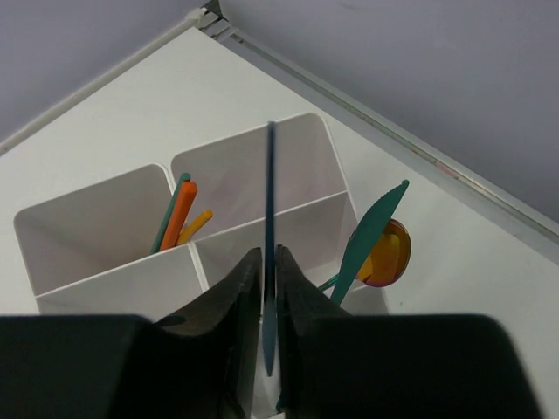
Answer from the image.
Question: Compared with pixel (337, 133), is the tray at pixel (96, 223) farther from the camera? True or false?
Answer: False

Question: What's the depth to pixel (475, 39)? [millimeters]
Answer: 268

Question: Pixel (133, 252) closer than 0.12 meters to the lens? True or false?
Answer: False

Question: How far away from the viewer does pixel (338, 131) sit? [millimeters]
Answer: 363

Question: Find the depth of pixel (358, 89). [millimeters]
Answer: 407

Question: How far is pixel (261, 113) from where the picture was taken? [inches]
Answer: 15.3

